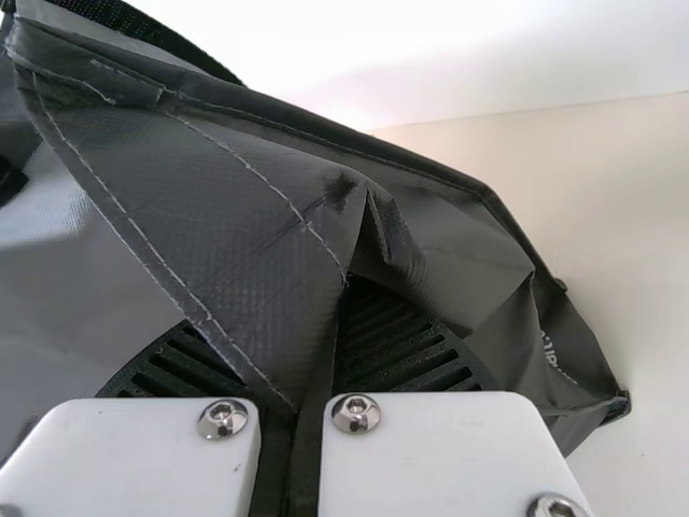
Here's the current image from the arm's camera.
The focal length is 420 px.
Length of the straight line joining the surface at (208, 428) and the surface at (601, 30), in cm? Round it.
I get 41 centimetres.
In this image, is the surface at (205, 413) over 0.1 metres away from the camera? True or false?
false
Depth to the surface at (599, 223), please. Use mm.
Roughly 372 millimetres.
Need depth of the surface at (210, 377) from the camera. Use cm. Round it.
Close to 8 centimetres.
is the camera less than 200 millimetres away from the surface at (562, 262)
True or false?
false
